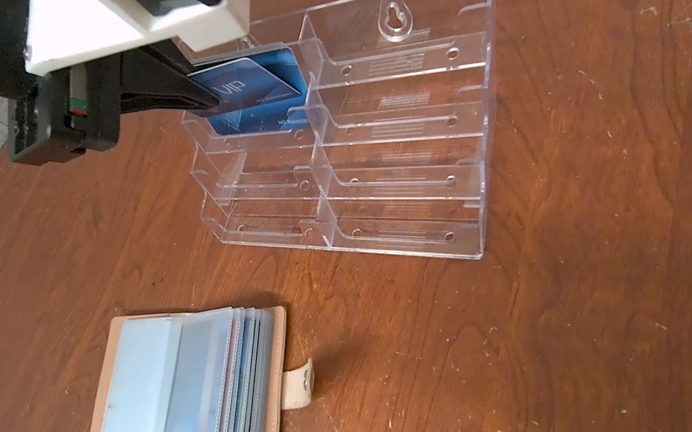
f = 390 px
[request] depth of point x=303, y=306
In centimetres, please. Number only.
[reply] 26.2
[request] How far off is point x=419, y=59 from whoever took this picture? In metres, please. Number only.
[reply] 0.318
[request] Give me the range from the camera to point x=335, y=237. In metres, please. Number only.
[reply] 0.276
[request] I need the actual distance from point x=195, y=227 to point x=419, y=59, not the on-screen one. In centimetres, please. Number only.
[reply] 22.2
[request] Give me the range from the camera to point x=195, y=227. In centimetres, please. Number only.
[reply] 32.9
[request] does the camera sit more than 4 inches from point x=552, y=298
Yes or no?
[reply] yes
